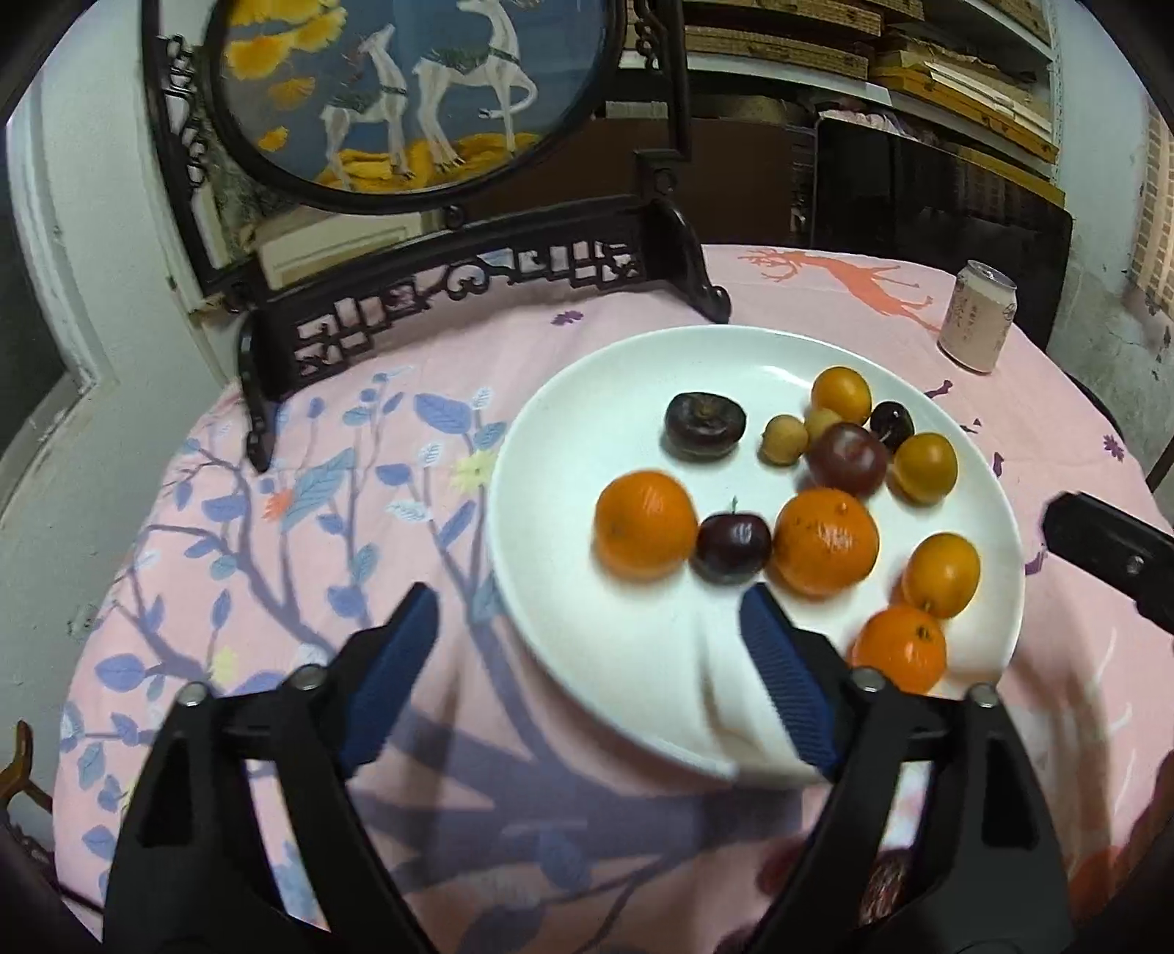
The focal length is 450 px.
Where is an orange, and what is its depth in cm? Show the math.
Position in the image: (646, 518)
Endpoints: (646, 470), (646, 580)
Size in the image = 580 - 470 = 110 px
Physical size: about 4.2 cm
Depth = focal length * physical size / size in the image = 450 * 4.2 / 110 = 17.2 cm
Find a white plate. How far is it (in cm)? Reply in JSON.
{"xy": [654, 657], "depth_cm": 15.5}
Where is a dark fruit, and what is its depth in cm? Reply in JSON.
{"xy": [703, 425], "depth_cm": 21.3}
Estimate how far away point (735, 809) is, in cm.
11.6
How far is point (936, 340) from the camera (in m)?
0.322
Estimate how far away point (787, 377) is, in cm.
25.9
